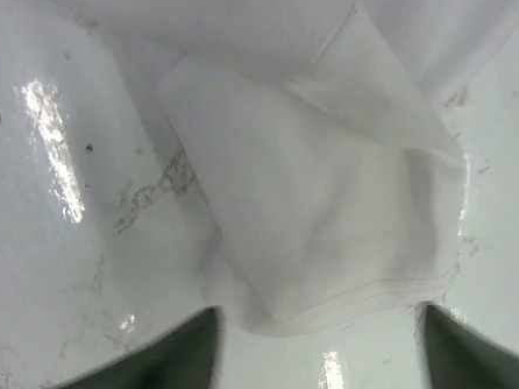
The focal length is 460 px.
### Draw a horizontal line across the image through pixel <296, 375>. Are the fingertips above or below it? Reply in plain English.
The fingertips appear above pixel <296, 375> in the image.

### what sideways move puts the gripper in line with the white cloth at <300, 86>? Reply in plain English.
0.6 cm to the left to line up with the white cloth at <300, 86>.

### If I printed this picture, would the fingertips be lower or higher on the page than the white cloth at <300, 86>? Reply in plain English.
In the picture, the fingertips appear lower than the white cloth at <300, 86>.

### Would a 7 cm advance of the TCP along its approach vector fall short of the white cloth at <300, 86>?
No.

